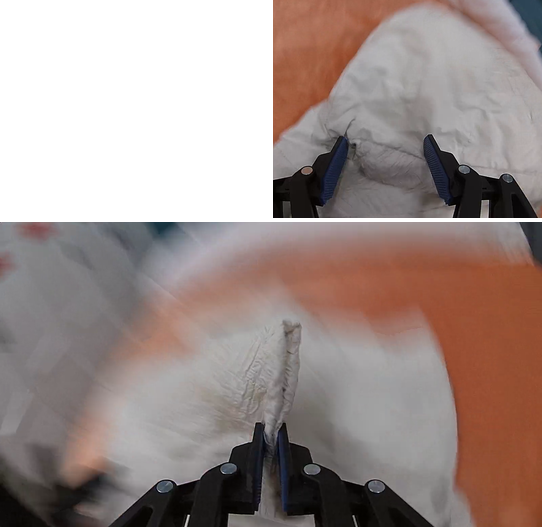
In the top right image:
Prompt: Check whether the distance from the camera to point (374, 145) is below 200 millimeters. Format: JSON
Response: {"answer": true}

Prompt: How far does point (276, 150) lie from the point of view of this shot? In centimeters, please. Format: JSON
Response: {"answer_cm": 8.8}

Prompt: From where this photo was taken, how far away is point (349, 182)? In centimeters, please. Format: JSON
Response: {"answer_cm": 10.7}

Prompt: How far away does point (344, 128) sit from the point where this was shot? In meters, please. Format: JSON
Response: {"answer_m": 0.117}

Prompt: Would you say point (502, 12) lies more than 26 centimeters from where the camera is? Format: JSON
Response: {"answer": true}

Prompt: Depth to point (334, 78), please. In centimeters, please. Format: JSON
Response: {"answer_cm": 15.2}

